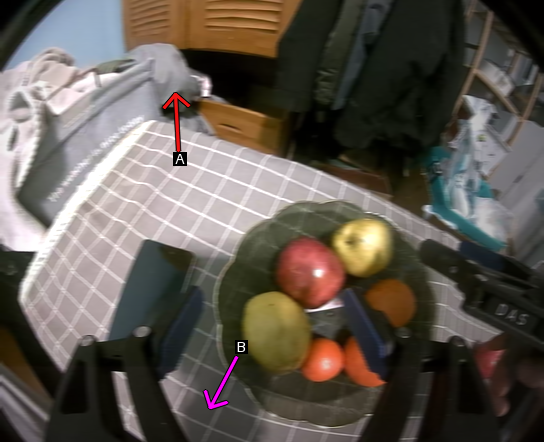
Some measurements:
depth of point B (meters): 0.15
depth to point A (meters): 0.49
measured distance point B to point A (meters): 0.69
